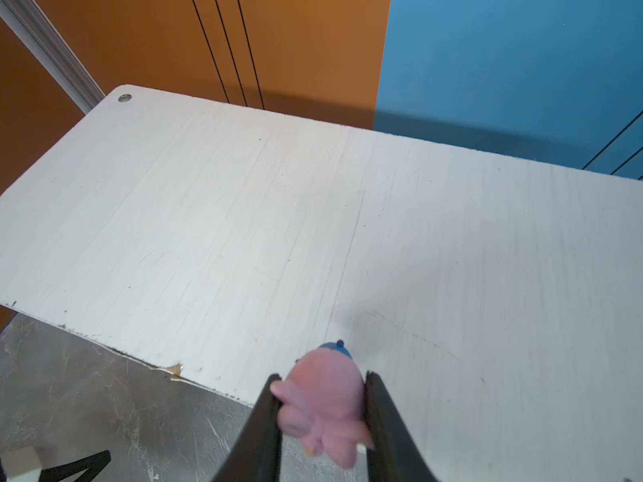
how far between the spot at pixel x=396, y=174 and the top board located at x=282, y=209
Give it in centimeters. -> I get 8.7cm.
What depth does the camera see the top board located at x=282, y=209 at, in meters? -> Looks like 0.189m.
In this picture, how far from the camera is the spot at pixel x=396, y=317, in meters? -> 0.151m or so.
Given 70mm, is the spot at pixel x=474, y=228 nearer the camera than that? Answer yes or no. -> No
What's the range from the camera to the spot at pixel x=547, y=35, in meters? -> The camera is 0.288m from the spot at pixel x=547, y=35.
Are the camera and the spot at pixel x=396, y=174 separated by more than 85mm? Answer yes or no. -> Yes
